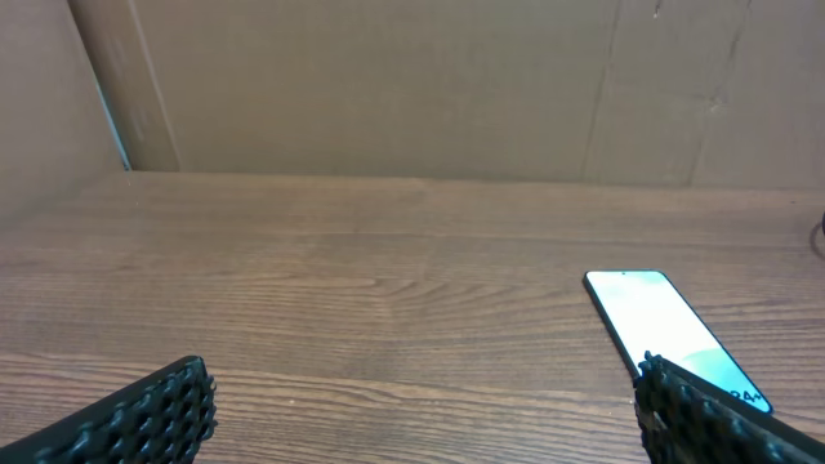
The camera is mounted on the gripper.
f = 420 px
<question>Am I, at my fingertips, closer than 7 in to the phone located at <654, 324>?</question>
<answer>No</answer>
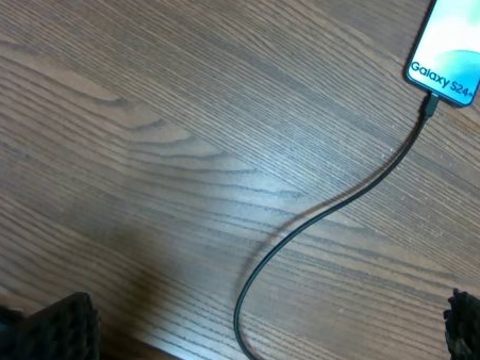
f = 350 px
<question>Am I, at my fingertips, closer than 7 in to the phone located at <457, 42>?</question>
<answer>No</answer>
